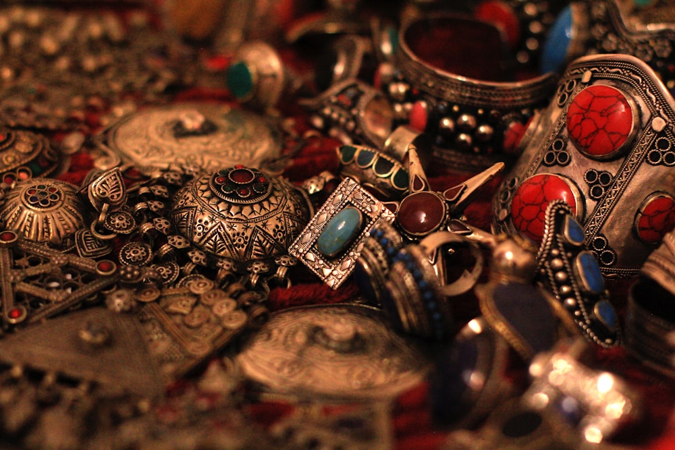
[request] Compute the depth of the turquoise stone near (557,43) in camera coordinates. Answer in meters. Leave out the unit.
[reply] 0.377
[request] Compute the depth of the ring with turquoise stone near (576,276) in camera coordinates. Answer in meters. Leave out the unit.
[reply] 0.284
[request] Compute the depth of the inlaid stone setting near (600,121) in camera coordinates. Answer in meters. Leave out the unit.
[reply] 0.302
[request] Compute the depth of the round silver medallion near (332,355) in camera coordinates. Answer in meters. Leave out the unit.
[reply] 0.275
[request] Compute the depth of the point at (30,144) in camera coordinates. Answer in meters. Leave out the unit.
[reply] 0.348
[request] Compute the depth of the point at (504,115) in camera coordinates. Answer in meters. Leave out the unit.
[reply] 0.349
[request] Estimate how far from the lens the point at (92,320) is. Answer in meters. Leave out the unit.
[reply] 0.277
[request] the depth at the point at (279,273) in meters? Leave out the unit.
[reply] 0.309
